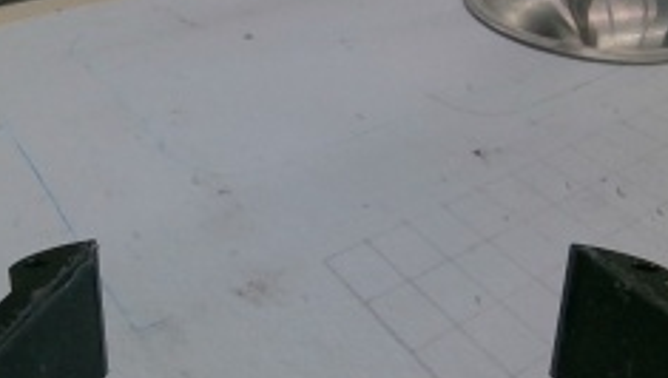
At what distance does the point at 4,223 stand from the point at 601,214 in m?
0.232

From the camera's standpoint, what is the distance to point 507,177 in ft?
0.885

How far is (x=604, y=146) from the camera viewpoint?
294mm

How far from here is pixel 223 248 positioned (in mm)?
220

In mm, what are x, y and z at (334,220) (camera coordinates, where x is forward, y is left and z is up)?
(238, 1, -12)

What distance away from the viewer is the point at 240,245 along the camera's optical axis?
222 mm

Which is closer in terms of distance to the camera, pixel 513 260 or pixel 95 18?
pixel 513 260

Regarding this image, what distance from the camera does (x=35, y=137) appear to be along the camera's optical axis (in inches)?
10.47

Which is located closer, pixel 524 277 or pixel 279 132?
pixel 524 277

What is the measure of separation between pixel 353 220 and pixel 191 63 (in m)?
0.146

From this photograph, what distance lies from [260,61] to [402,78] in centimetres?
7.6

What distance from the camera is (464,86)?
330mm

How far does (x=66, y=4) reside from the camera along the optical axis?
38.4 cm

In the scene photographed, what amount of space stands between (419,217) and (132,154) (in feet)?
0.406

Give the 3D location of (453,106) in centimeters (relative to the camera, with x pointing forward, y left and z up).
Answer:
(31.4, -5.7, 3.9)

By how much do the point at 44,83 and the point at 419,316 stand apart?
0.223 metres

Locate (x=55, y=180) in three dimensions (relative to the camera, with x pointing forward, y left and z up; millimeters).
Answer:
(243, 114, 4)

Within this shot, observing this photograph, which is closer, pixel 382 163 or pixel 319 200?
pixel 319 200

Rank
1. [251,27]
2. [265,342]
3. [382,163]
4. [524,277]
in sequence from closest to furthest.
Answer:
[265,342] → [524,277] → [382,163] → [251,27]

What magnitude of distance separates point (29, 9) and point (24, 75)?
89mm

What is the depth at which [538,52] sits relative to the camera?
0.367m

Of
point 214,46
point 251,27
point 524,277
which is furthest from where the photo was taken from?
point 251,27

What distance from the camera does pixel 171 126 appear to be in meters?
0.281
